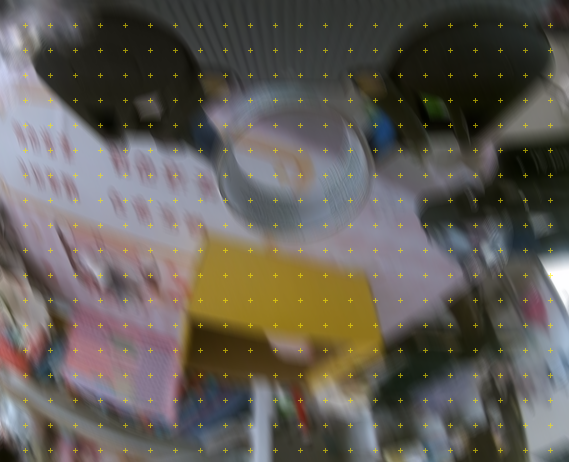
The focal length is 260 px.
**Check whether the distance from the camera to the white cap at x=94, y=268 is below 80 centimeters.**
yes

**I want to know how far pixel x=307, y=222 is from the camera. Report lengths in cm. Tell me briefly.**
It's roughly 14.5 centimeters from the lens.

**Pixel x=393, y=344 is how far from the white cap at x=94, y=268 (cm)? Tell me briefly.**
Around 64.1 centimeters.

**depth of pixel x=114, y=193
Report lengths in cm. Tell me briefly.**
Roughly 27.7 centimeters.

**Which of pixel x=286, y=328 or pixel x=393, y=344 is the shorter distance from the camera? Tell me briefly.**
Pixel x=286, y=328 is nearer the lens.

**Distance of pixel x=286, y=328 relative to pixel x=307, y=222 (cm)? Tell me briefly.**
That's roughly 16.5 centimeters.

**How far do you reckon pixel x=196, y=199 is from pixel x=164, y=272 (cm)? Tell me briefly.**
16.3 centimeters

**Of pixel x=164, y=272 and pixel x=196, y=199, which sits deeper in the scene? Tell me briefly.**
I'd go with pixel x=164, y=272.

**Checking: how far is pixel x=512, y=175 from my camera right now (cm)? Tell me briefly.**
The camera is 7.8 centimeters from pixel x=512, y=175.

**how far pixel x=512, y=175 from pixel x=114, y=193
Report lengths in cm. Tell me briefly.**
I'd say 37.0 centimeters.

